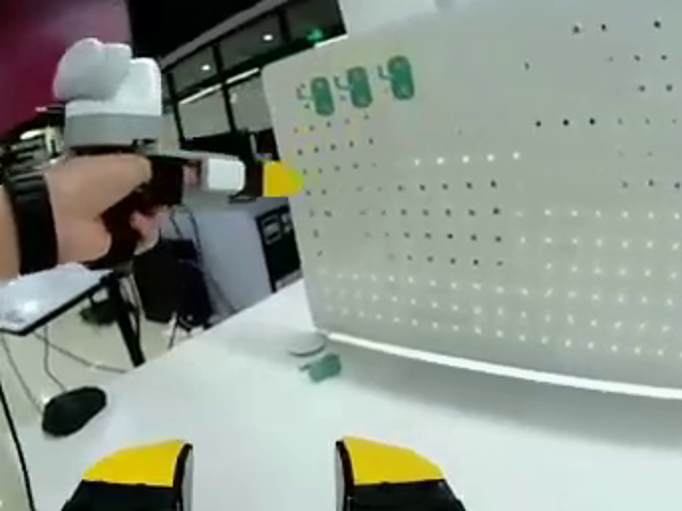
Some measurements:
Find out if the point at (597, 181) is farther than 60 cm from the camera
Write 1 for yes and 0 for no.
Answer:
0
Find out if the point at (253, 215) is farther than 300 cm from the camera
Write 1 for yes and 0 for no.
Answer:
0
Find out if the point at (309, 18) is farther than 200 cm from the camera
Write 1 for yes and 0 for no.
Answer:
1
Find out if the point at (207, 265) is farther than 590 cm from the camera
Write 1 for yes and 0 for no.
Answer:
0
Find out if the point at (283, 235) is farther than 100 cm from the camera
Write 1 for yes and 0 for no.
Answer:
1
Find out if the point at (567, 168) is farther than 17 cm from the camera
Write 1 for yes and 0 for no.
Answer:
1
Camera distance of the point at (545, 398)? Answer in centimetres.
Answer:
around 37 cm
Measure how far the point at (567, 168) and the point at (283, 235) are from each other. Answer in centimetres.
Answer:
around 225 cm
